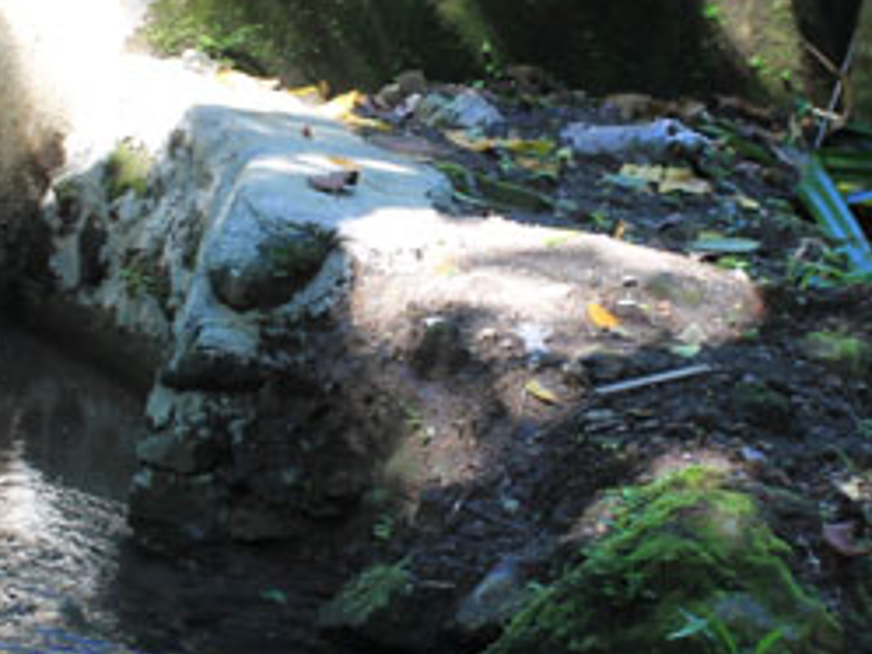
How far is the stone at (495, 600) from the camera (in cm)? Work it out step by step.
Edge pixels: (529, 564), (459, 638)
Physical size ≈ 20.4 cm
Size in the image = sqrt((529 - 459)^2 + (638 - 564)^2) = 102 px
Focal length ≈ 1920 px
Depth = focal length * physical size / size in the image = 1920 * 20.4 / 102 = 384.0 cm
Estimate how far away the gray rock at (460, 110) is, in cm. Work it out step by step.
Edge pixels: (420, 100), (506, 121)
Physical size ≈ 30.1 cm
Size in the image = sqrt((506 - 420)^2 + (121 - 100)^2) = 89 px
Depth = focal length * physical size / size in the image = 1920 * 30.1 / 89 = 649.3 cm
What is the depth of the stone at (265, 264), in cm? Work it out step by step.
Edge pixels: (228, 308), (314, 222)
Physical size ≈ 30.4 cm
Size in the image = sqrt((314 - 228)^2 + (308 - 222)^2) = 122 px
Depth = focal length * physical size / size in the image = 1920 * 30.4 / 122 = 478.4 cm
